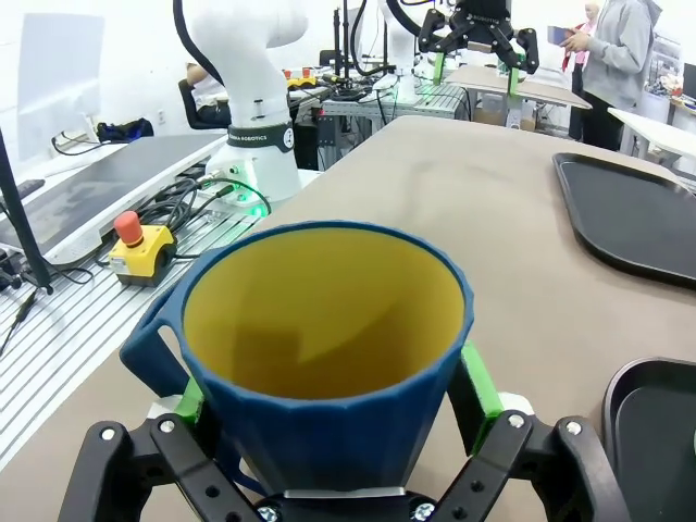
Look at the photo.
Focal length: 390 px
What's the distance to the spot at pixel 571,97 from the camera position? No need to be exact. I'd estimate 1.38 m.
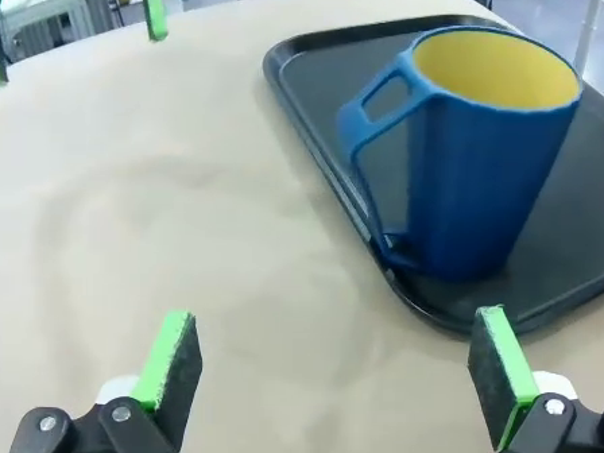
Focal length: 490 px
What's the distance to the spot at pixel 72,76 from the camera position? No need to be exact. I'd estimate 0.46 m.
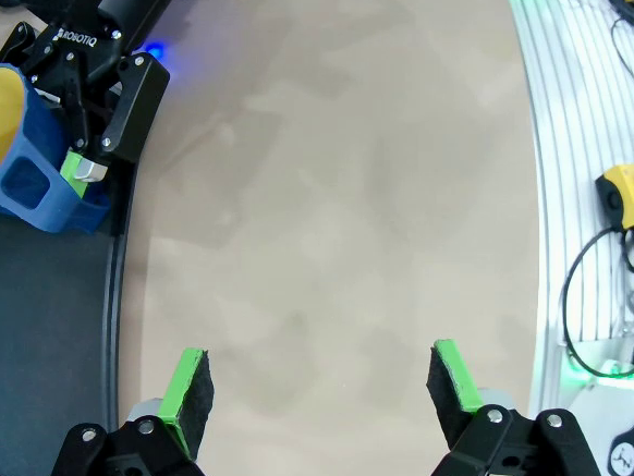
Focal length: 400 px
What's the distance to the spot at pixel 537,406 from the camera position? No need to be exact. I'd estimate 0.39 m.
